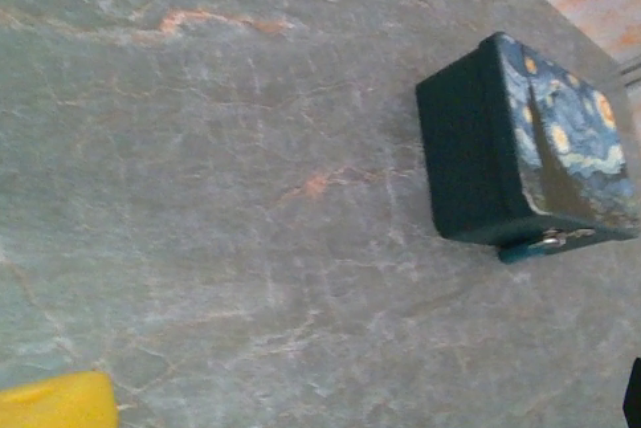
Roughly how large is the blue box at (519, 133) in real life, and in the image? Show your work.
True span ≈ 16.4 cm
Opposite edges: (499, 32), (543, 253)
Span in the image = √((543 - 499)² + (253 - 32)²) = 225 px
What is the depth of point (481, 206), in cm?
32.9
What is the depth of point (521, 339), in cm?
38.9
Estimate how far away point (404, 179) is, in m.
0.353
